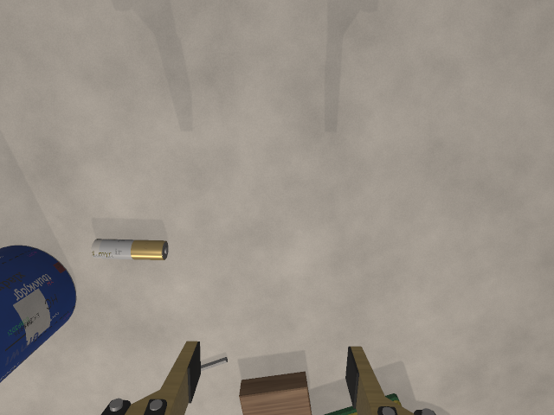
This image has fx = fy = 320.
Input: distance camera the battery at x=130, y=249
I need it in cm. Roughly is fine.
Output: 23 cm, roughly.
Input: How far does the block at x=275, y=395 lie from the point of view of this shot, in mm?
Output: Looks like 250 mm.
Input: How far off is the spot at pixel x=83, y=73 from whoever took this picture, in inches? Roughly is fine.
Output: It's 8 in away.
